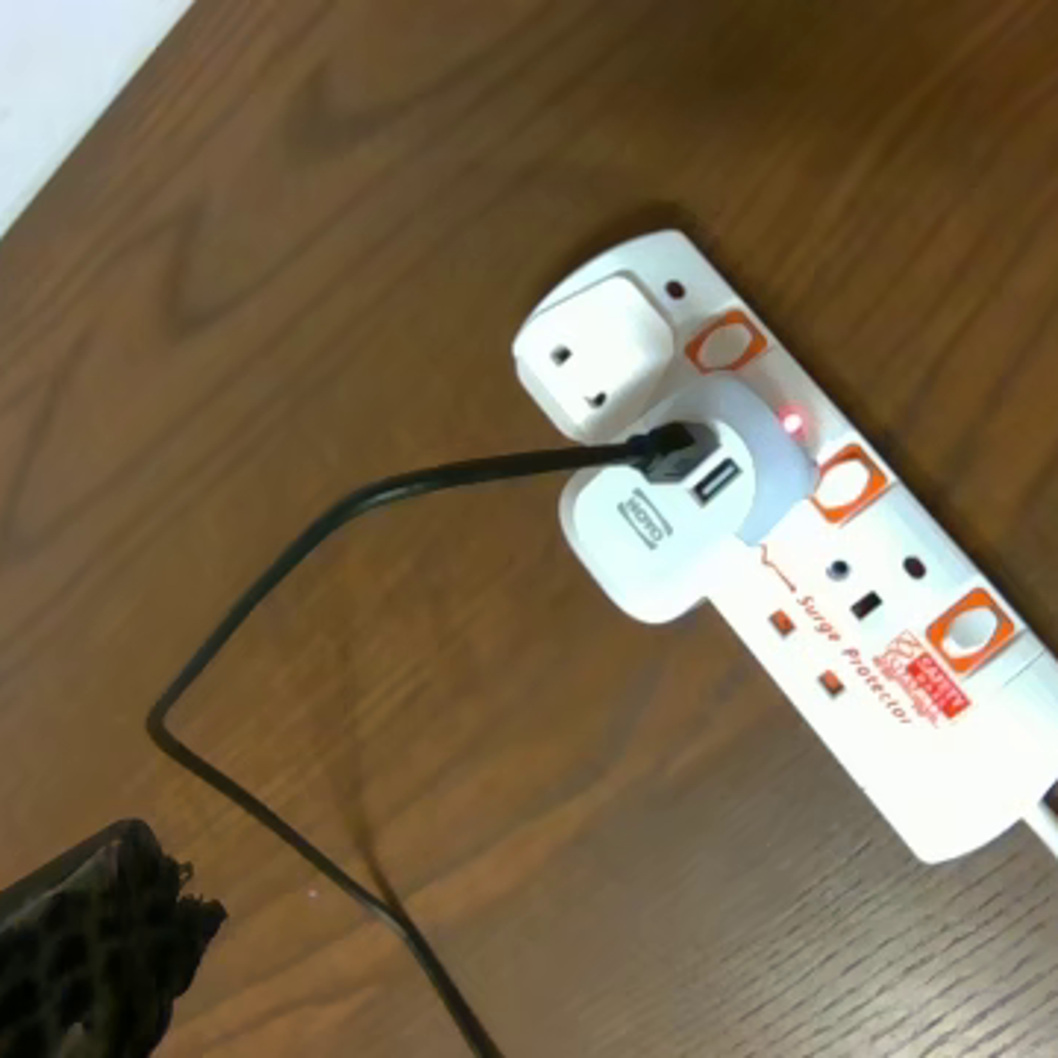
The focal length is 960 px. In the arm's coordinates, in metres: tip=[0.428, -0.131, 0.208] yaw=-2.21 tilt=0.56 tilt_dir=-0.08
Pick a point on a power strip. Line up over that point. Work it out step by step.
Power strip: at (903, 656)
Where the gripper would land: (833, 671)
Gap right in the picture ≈ 0.020 m
Gap up in the picture ≈ 0.005 m
Picture right, in the arm's axes = (cos(yaw), sin(yaw)) = (cos(-2.21), sin(-2.21)) = (-0.597, -0.803)
Picture up, in the arm's axes = (-sin(yaw), cos(yaw)) = (0.803, -0.597)
Move = gap right × picture right + gap up × picture up = 0.020 × (-0.597, -0.803) + 0.005 × (0.803, -0.597) = (-0.008, -0.019) m
Goal = tip + move = (0.428, -0.131) + (-0.008, -0.019) = (0.420, -0.150) m
Distance to move = √((-0.008)² + (-0.019)²) = 0.021 m
Lined up before moving (within 0.02 m)? 0.021 ≥ 0.02, so no
